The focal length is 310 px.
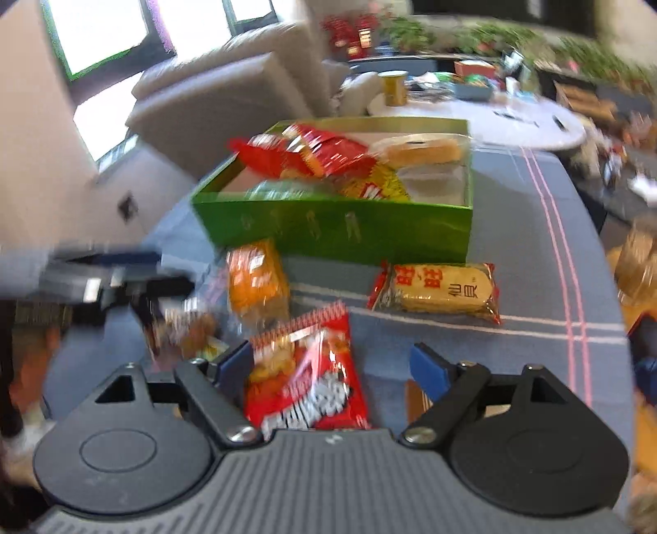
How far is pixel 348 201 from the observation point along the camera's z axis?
22.5 cm

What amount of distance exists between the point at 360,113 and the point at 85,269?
0.914m

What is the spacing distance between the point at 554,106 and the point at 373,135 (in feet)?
3.251

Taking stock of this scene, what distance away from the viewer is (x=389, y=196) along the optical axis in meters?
0.285

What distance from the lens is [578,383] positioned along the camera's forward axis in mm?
151

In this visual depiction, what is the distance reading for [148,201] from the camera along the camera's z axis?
112.7cm

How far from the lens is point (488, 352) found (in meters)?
0.188

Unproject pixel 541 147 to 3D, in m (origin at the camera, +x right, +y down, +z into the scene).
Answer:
(0.515, -0.309, 0.574)

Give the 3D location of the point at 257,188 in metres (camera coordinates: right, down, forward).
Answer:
(-0.082, -0.093, 0.321)

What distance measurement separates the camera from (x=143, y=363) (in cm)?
23.7

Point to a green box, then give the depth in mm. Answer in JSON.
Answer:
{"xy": [337, 226], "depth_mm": 246}

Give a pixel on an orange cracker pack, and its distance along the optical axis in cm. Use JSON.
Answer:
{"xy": [257, 281], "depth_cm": 23.3}

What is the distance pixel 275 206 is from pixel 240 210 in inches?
1.69

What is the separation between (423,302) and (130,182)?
1.277 meters

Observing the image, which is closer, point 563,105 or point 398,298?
point 398,298

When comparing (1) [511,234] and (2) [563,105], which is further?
(2) [563,105]

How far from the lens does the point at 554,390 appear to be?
0.063 meters

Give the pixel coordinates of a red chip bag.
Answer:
(306,376)

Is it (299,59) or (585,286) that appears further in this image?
(299,59)

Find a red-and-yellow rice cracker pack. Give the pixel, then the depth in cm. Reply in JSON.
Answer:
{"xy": [437, 293], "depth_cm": 20.7}

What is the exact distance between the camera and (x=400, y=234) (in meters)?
0.229
